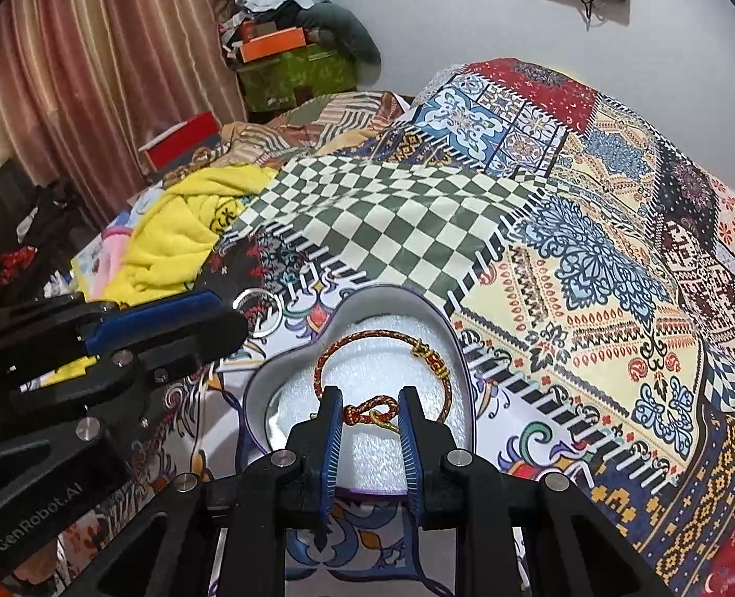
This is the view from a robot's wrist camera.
The distance from the camera to the spot at pixel (x=98, y=378) is 6.1 cm.
Relative to the camera, the spot at pixel (x=206, y=451) sits at a depth of 13.9 cm.
Of the two, the spot at pixel (x=163, y=112) and the spot at pixel (x=568, y=291), the one nearest the camera is the spot at pixel (x=568, y=291).
